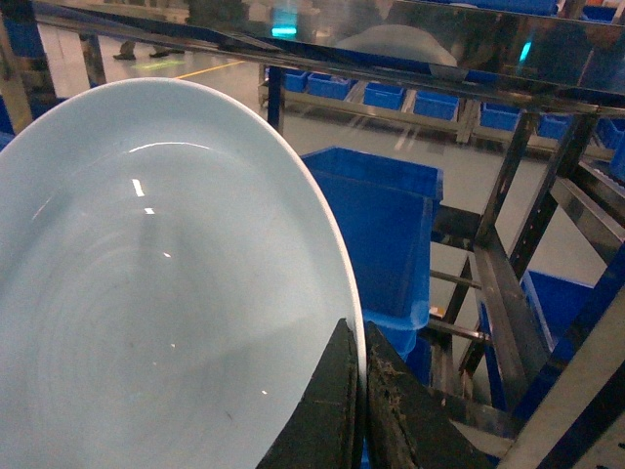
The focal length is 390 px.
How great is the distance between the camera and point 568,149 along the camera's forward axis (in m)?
0.930

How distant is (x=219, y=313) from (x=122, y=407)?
0.152ft

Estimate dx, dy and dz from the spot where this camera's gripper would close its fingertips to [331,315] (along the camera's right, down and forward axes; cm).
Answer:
(-0.5, -0.4, 0.2)

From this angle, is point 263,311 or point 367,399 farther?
point 263,311

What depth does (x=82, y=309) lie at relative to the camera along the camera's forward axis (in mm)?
140

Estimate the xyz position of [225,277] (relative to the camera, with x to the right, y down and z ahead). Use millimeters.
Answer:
(-30, 11, 125)

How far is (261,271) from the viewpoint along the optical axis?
0.120 metres

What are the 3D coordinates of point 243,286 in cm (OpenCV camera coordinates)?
(-2.3, 1.4, 12.2)

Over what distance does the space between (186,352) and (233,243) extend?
3.9 cm

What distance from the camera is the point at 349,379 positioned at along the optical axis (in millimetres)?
77

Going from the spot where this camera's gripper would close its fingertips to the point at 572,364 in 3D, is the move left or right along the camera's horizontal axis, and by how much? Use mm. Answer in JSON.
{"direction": "right", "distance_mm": 234}

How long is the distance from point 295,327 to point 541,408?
405 mm

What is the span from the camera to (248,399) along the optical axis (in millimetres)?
115

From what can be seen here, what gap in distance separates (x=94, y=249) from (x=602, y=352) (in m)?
0.410

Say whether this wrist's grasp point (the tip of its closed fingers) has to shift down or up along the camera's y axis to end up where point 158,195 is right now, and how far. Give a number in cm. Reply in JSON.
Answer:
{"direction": "up", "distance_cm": 4.0}

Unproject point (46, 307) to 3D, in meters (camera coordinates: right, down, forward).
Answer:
(-0.098, 0.023, 0.142)

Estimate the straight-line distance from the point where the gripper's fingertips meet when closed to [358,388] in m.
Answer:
0.018

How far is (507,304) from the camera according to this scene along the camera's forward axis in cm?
74.1

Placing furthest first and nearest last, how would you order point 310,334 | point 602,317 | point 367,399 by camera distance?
point 602,317
point 310,334
point 367,399

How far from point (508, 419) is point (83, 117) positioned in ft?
1.709

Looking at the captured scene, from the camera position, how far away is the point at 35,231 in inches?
5.73

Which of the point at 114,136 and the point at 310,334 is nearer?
the point at 310,334

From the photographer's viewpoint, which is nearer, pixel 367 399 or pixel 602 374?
pixel 367 399

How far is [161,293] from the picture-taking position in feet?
0.439

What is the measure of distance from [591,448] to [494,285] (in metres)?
0.481

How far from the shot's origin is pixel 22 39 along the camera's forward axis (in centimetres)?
45.0

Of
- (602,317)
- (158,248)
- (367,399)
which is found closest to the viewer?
(367,399)
